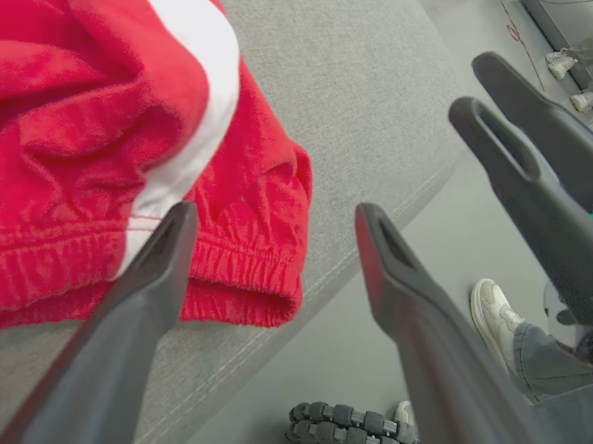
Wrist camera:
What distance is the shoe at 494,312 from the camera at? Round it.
About 94 centimeters from the camera.
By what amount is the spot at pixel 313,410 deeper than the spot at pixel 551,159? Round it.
Around 32 centimeters deeper.
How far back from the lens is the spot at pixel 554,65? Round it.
The camera is 236 centimeters from the spot at pixel 554,65.
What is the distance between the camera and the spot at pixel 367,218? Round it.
About 10 centimeters.
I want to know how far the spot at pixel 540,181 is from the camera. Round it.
10 centimeters.
